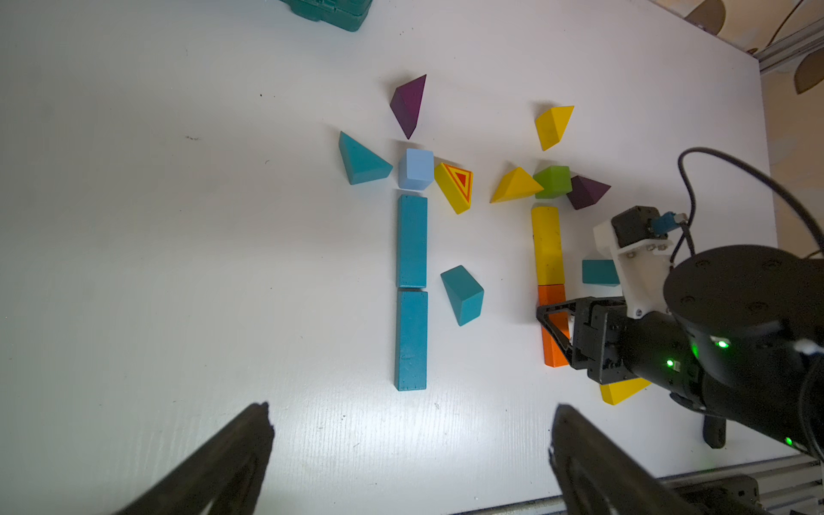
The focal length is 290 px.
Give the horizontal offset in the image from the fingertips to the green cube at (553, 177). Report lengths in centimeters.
right: 17.1 centimeters
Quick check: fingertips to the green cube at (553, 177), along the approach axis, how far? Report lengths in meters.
~0.284 meters
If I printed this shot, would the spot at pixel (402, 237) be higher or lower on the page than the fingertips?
higher
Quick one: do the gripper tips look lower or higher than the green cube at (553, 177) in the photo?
lower
